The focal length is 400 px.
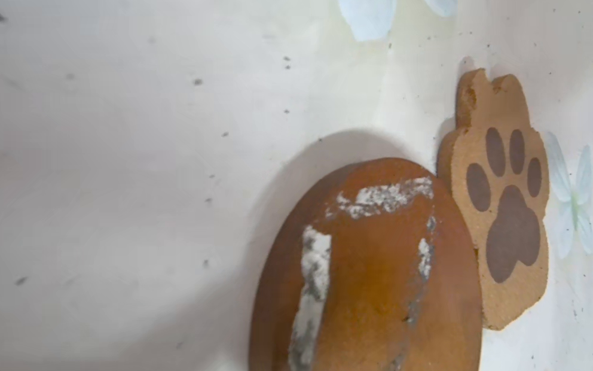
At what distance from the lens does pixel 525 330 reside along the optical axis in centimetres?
21.9

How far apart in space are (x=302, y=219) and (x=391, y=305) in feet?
0.142

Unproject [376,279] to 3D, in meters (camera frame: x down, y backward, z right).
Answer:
(0.028, -0.127, 0.026)

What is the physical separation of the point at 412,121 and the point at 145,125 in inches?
4.21

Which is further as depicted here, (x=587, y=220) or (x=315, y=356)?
(x=587, y=220)

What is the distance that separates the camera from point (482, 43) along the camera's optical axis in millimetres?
210

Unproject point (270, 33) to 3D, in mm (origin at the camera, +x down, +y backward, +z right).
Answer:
(-43, -123, -7)

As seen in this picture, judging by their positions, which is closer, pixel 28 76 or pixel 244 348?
pixel 28 76

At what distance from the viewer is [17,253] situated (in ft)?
0.267

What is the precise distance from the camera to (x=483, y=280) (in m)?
0.178

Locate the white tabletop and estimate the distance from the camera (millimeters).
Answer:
(23, 93), 85 millimeters

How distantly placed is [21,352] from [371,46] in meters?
0.133

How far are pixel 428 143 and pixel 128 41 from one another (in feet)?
0.400

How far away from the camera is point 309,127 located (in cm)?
13.0

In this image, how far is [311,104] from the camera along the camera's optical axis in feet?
0.430

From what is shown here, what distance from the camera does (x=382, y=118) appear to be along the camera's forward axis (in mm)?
153

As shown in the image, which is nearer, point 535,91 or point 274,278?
point 274,278

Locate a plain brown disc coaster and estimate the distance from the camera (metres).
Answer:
(364, 341), 0.122 metres

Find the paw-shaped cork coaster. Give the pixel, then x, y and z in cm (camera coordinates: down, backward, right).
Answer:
(507, 210), at (1.2, -19.9, 10.9)

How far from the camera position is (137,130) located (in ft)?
0.318
